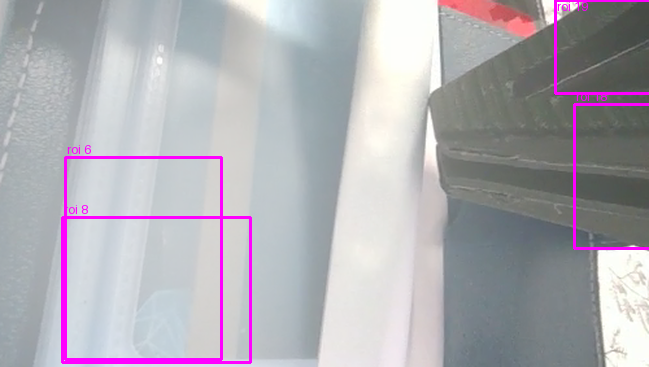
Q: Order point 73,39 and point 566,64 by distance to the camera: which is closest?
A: point 73,39
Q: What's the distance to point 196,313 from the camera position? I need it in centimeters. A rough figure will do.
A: 8 cm
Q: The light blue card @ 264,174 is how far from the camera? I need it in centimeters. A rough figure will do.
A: 10 cm
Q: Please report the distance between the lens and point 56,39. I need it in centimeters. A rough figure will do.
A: 8 cm
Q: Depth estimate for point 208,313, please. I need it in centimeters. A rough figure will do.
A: 9 cm
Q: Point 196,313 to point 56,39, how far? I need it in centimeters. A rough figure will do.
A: 5 cm
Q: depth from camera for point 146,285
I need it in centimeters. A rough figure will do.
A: 8 cm
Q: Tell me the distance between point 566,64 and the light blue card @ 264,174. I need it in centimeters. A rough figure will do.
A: 6 cm
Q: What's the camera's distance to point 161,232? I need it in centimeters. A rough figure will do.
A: 8 cm
